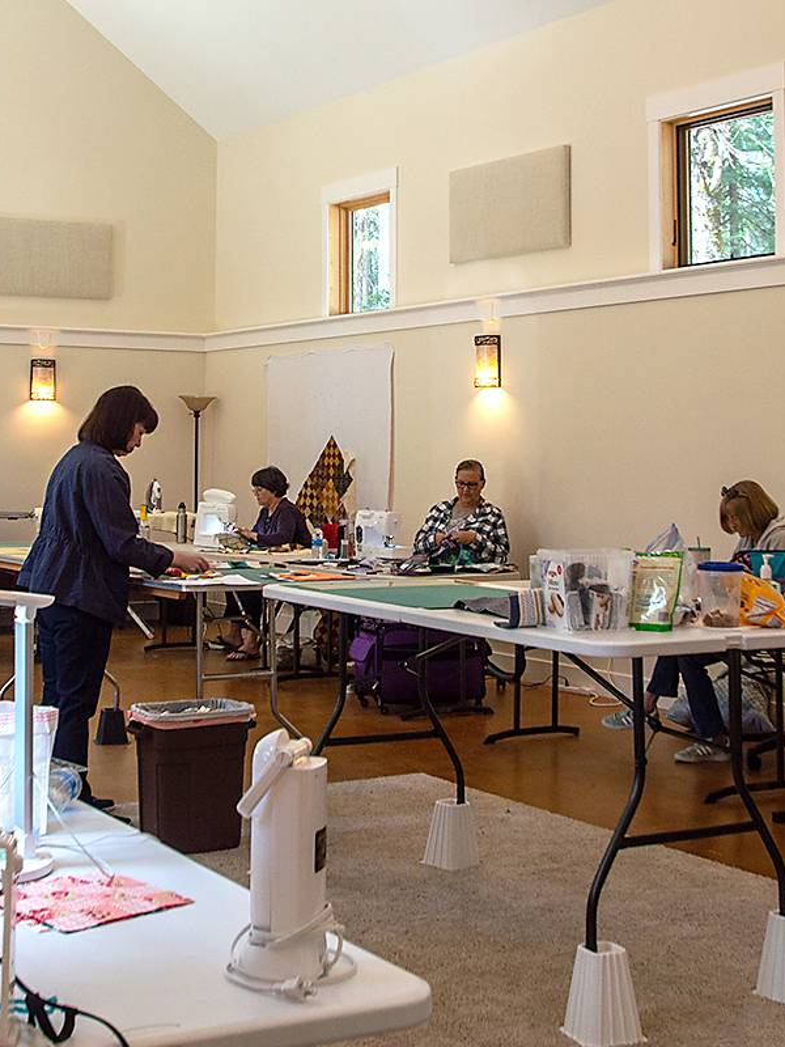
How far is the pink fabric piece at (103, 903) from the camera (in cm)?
187.5
